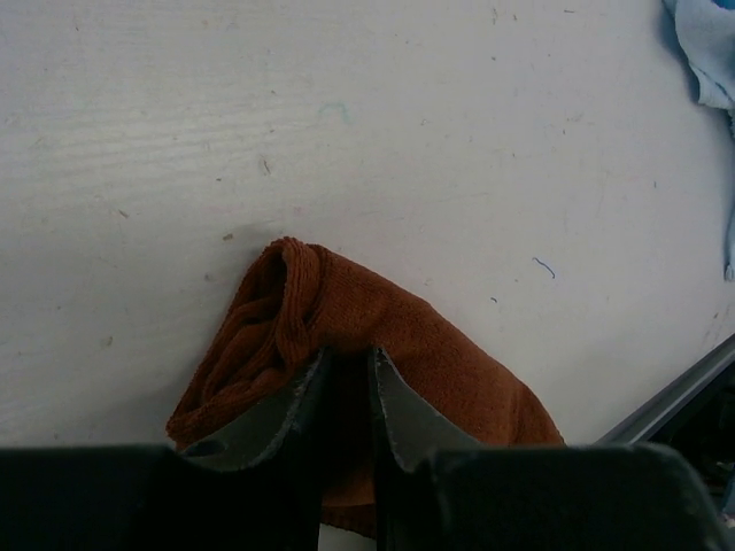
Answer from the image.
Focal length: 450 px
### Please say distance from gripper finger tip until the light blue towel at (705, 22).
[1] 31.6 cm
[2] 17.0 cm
[1]

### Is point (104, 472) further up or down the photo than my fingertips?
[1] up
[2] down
[2]

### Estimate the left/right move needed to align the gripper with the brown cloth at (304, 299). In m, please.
0.014 m to the left.

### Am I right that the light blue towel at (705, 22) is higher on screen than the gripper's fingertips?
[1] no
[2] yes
[2]

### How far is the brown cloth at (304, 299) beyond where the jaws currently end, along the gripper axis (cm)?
0.9 cm.

